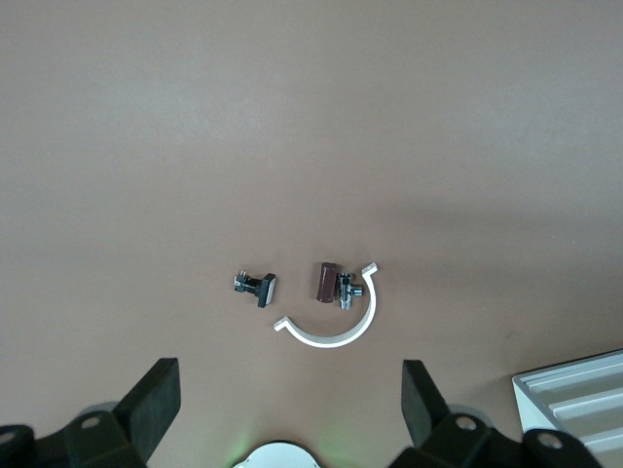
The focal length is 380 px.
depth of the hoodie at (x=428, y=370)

This photo doesn't show any hoodie.

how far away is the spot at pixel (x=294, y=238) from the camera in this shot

Approximately 24.3 in.

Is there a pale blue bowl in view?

No.

